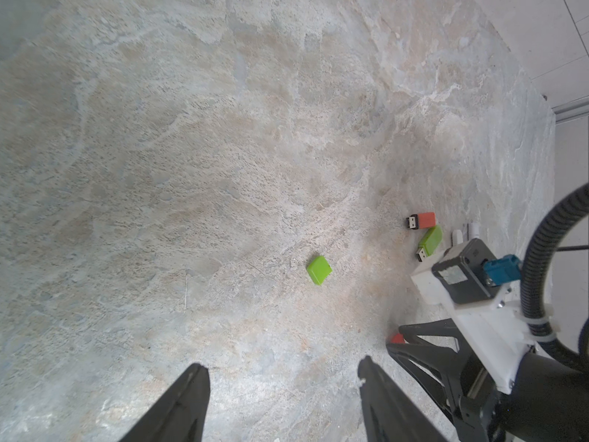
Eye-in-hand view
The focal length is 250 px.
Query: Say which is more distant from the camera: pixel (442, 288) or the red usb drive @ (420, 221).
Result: The red usb drive @ (420, 221)
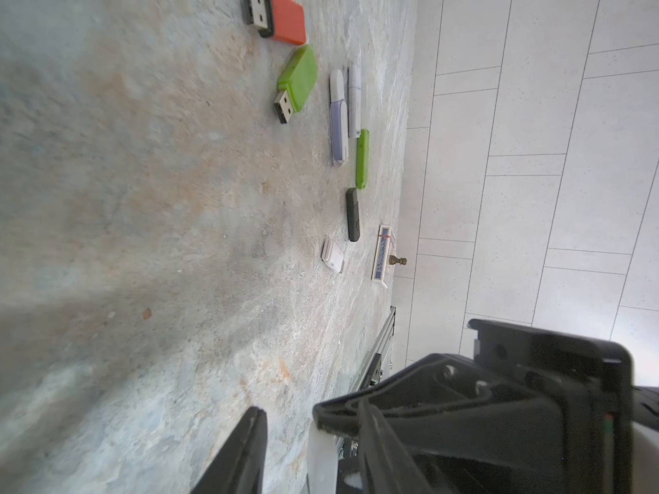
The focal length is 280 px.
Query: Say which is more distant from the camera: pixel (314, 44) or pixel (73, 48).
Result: Pixel (314, 44)
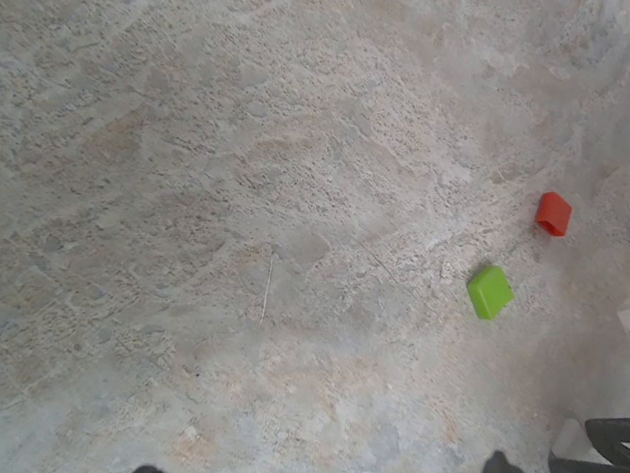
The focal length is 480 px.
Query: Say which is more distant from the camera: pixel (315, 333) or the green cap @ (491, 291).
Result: The green cap @ (491, 291)
